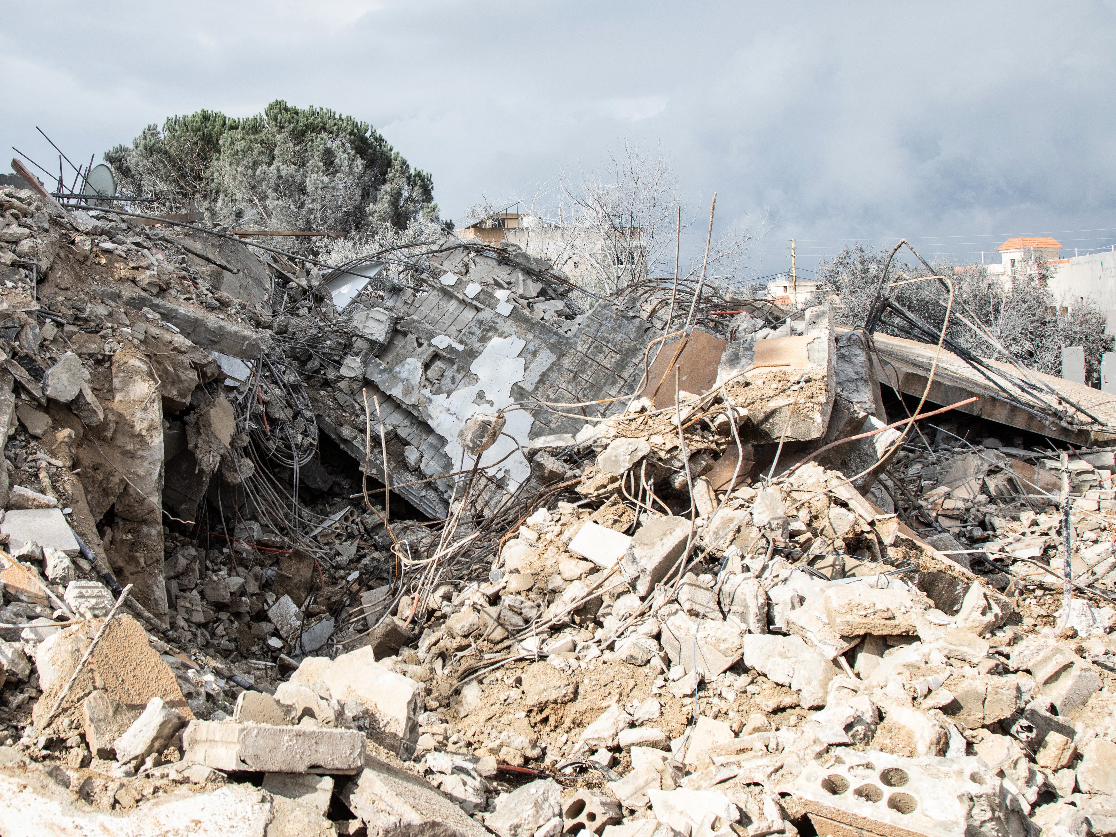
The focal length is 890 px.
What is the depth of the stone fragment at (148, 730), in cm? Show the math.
Endpoints: (169, 707), (122, 763)
Physical span ≈ 22.3 cm
Apparent span = √((169 - 122)² + (763 - 707)²) = 73 px
Distance = focal length × physical span / apparent span = 890 × 22.3 / 73 = 271.9 cm
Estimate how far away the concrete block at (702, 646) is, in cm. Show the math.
Endpoints: (660, 642), (743, 642)
Physical span ≈ 37.1 cm
Apparent span = 743 - 660 = 83 px
Distance = focal length × physical span / apparent span = 890 × 37.1 / 83 = 397.8 cm
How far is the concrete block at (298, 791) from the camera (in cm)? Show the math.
Endpoints: (262, 787), (332, 792)
Physical span ≈ 20.1 cm
Apparent span = √((332 - 262)² + (792 - 787)²) = 70 px
Distance = focal length × physical span / apparent span = 890 × 20.1 / 70 = 255.6 cm
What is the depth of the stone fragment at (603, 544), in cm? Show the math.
Endpoints: (578, 531), (623, 555)
Physical span ≈ 28.7 cm
Apparent span = √((623 - 578)² + (555 - 531)²) = 51 px
Distance = focal length × physical span / apparent span = 890 × 28.7 / 51 = 500.8 cm
